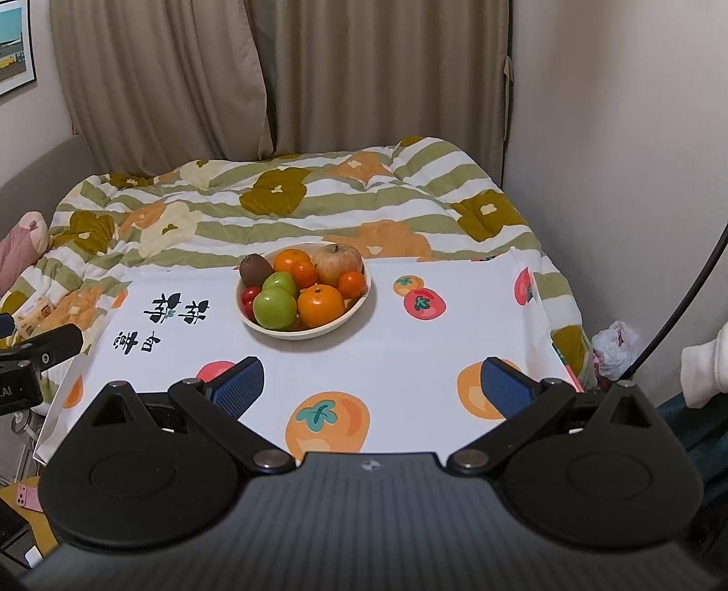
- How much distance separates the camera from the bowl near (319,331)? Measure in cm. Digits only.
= 40.8
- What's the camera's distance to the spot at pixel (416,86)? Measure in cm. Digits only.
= 127.4
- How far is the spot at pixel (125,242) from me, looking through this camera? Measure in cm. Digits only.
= 97.3
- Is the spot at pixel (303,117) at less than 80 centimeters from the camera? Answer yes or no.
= No.
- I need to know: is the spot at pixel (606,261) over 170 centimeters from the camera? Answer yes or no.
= No.
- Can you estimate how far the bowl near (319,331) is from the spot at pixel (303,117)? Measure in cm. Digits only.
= 124.4
